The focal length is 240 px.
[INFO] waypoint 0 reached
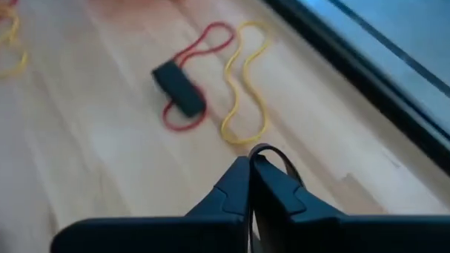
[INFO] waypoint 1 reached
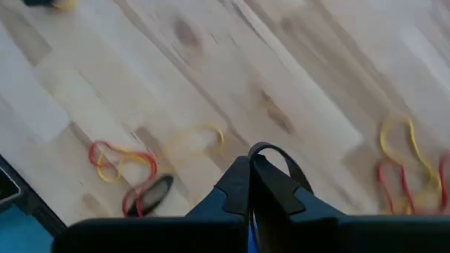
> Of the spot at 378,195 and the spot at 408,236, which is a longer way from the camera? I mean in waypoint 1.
I'd go with the spot at 378,195.
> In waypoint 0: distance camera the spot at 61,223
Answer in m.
Roughly 0.170 meters.
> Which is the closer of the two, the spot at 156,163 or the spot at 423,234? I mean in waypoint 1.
That's the spot at 423,234.
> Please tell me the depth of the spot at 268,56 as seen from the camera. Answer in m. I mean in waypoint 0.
0.250 meters.
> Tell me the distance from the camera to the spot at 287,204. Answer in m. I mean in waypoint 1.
0.063 meters.
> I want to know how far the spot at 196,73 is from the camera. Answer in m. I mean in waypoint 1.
0.248 meters, roughly.
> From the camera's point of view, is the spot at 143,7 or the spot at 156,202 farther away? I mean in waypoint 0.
The more distant is the spot at 143,7.
